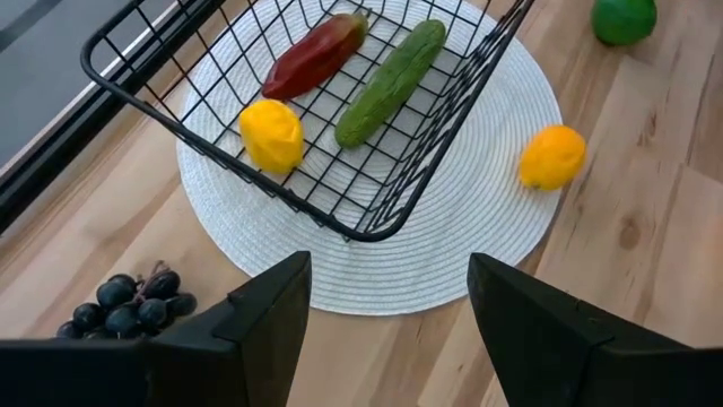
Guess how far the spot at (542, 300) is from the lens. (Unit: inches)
About 2.9 inches

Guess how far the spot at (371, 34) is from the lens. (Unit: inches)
About 15.2 inches

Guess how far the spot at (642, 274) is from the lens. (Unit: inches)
About 12.7 inches

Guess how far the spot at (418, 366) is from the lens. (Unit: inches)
About 11.3 inches

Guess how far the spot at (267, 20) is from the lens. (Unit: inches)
About 15.0 inches

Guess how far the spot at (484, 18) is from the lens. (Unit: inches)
About 15.8 inches

